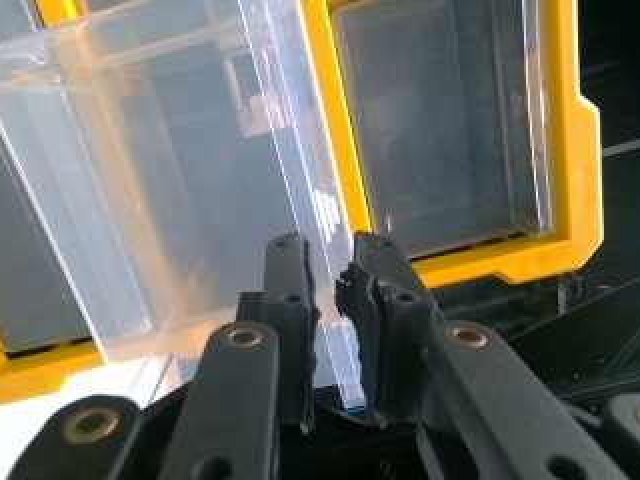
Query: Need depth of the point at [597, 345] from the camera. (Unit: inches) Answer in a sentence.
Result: Measured from the camera, the point at [597, 345] is 54.3 inches away.
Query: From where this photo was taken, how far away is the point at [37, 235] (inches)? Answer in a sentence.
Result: The camera sees the point at [37, 235] at a depth of 7.3 inches.
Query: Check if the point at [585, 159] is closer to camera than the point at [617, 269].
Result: yes
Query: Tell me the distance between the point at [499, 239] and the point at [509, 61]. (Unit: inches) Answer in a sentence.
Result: From the point at [499, 239] to the point at [509, 61] it is 3.1 inches.
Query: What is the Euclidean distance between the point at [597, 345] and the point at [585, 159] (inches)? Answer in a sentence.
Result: A straight line from the point at [597, 345] to the point at [585, 159] would be 56.8 inches long.
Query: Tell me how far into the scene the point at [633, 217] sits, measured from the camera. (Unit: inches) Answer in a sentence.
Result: Measured from the camera, the point at [633, 217] is 92.0 inches away.
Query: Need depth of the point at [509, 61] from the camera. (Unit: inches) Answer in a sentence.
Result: From the viewpoint of this photo, the point at [509, 61] is 7.2 inches away.
